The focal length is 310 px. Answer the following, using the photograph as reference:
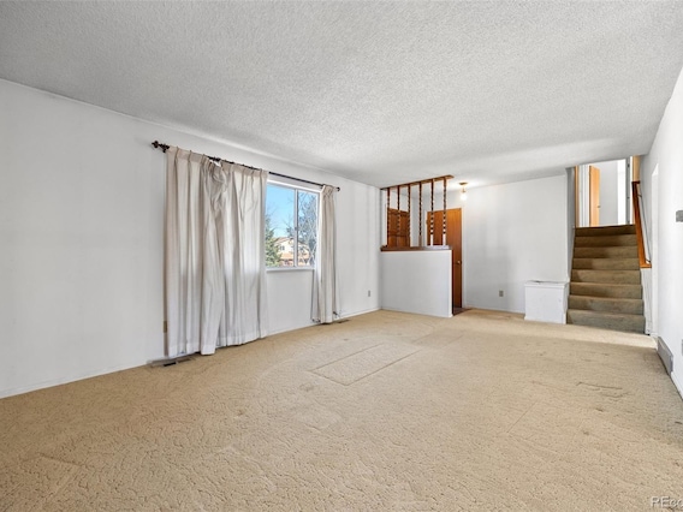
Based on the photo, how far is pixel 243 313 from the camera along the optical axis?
381cm

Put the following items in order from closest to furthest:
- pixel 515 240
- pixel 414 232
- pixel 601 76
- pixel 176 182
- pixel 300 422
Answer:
pixel 300 422 < pixel 601 76 < pixel 176 182 < pixel 515 240 < pixel 414 232

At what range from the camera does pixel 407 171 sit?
16.9 ft

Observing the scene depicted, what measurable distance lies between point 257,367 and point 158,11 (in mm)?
2797

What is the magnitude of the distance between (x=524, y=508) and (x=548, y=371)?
1.90m

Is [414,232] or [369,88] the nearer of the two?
[369,88]

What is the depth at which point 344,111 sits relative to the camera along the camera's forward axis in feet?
9.71

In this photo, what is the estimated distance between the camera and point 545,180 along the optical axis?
5.74 meters

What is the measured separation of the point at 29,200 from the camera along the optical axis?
100 inches

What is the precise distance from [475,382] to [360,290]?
3.41 m

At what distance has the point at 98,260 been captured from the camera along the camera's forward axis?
2.88 m

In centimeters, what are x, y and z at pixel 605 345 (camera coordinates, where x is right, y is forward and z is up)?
(312, 362, -106)

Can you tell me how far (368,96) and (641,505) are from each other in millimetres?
2995

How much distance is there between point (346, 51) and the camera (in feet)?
6.83

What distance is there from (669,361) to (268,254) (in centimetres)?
441

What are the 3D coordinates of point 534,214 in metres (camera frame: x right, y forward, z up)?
(3.69, 5.87, 0.79)

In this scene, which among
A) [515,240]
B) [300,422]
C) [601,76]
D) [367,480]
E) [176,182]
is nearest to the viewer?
[367,480]

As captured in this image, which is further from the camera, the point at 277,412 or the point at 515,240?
the point at 515,240

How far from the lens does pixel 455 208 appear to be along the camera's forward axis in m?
7.01

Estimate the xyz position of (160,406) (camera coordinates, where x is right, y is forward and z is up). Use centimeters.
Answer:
(-131, 225, -109)

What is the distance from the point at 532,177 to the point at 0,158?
23.0 feet

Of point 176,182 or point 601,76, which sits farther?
point 176,182

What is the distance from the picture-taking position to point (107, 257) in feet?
9.62
